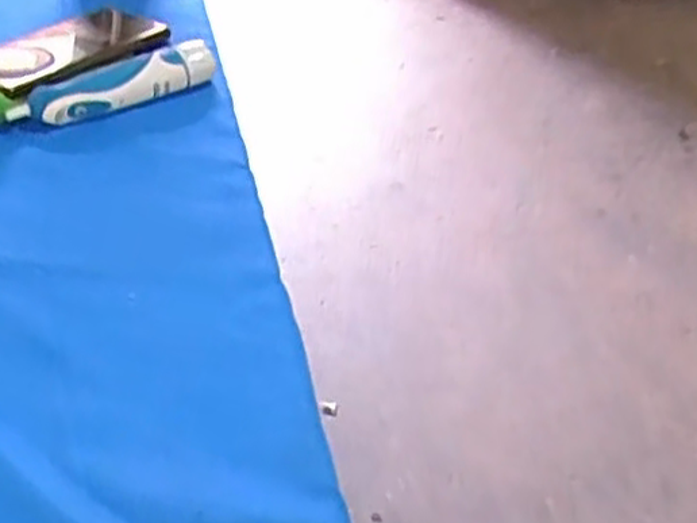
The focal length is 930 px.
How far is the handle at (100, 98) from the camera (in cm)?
67.2
